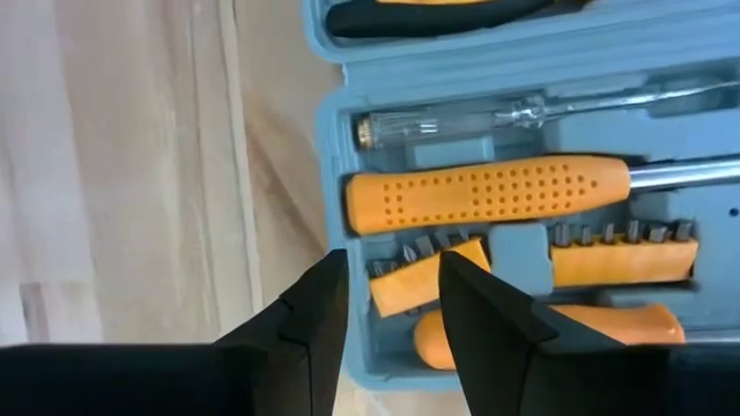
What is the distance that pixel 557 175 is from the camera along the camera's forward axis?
137 millimetres

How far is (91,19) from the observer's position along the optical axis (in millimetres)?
182

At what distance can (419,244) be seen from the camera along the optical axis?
0.153 meters

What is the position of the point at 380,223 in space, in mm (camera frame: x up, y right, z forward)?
(-6, 4, 148)

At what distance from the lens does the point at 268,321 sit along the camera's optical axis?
0.065 metres

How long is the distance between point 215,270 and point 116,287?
0.057 metres

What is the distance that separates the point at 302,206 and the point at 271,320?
113 millimetres

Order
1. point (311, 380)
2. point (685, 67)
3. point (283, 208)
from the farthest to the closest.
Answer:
point (283, 208) → point (685, 67) → point (311, 380)

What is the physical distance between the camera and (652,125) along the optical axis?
0.442 feet

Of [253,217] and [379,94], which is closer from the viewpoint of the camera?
[379,94]

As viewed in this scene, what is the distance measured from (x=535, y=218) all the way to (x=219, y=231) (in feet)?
0.466

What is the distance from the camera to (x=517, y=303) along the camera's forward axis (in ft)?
0.244

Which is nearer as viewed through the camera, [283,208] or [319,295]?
[319,295]

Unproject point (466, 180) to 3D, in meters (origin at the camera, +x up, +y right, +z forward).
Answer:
(0.010, 0.036, 0.143)

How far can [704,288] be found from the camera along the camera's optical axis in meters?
0.138

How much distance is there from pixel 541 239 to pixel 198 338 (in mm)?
167

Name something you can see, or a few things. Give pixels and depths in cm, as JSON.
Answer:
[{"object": "orange-handled screwdriver", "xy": [486, 193], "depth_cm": 14.2}, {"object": "orange bit holder", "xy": [422, 283], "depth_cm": 15.0}]

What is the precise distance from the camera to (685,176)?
13.2 cm
